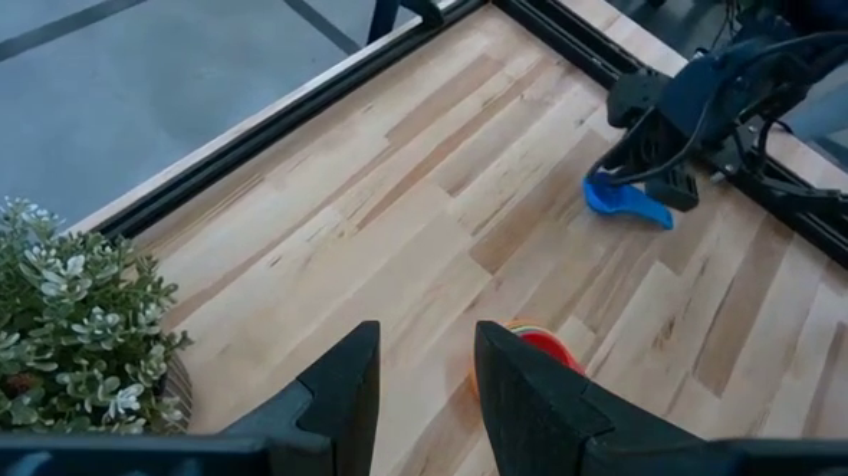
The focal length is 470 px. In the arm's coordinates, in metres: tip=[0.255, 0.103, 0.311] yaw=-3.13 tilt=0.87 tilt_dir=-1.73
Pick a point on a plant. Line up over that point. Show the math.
Plant: at (51, 347)
Where the gripper would land: (330, 467)
Offset right in the image ≈ -0.142 m
Offset up in the image ≈ 0.030 m
Image right, in the arm's axes = (cos(yaw), sin(yaw)) = (cos(-3.13), sin(-3.13)) = (-1.000, -0.012)
Image up, in the arm's axes = (-sin(yaw), cos(yaw)) = (0.012, -1.000)
Move = offset right × image right + offset up × image up = -0.142 × (-1.000, -0.012) + 0.030 × (0.012, -1.000) = (0.142, -0.028) m
New position = tip + move = (0.255, 0.103) + (0.142, -0.028) = (0.397, 0.075) m
Length of the move = √(0.142² + (-0.028)²) = 0.145 m
Lined up already (within 0.02 m)? 0.145 ≥ 0.02, so no
